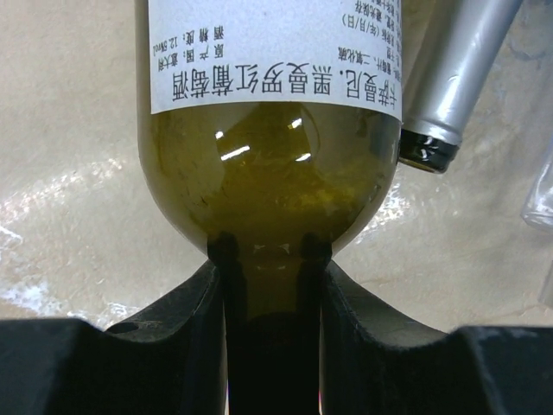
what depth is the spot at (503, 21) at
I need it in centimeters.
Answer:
13.7
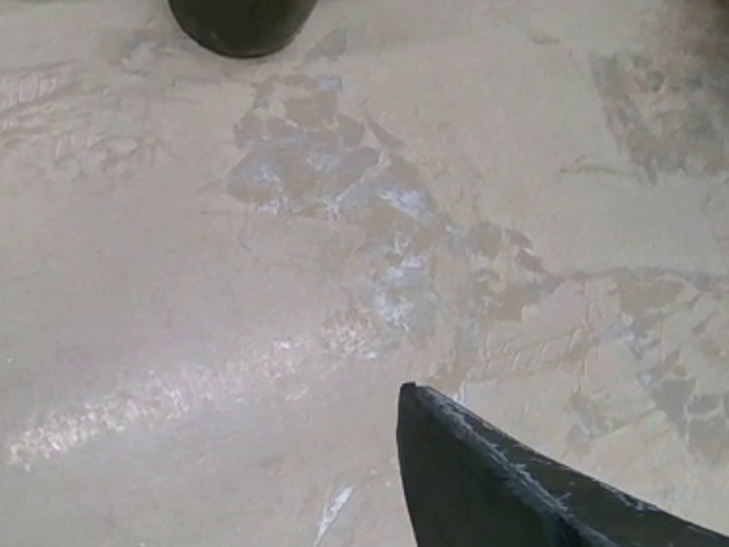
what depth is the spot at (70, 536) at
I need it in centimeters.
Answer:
30.0
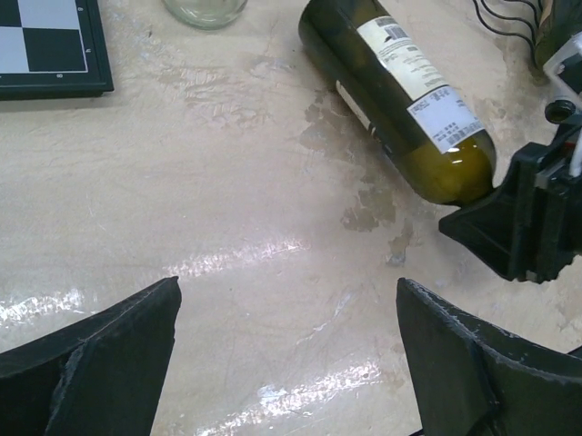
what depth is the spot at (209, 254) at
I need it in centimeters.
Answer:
30.1
